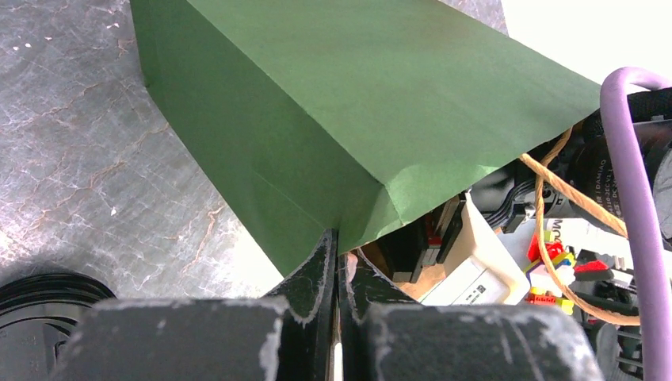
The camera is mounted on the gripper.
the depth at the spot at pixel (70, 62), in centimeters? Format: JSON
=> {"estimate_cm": 25.8}
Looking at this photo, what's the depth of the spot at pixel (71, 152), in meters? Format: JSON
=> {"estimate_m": 0.262}
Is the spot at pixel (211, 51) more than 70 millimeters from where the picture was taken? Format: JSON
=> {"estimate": true}
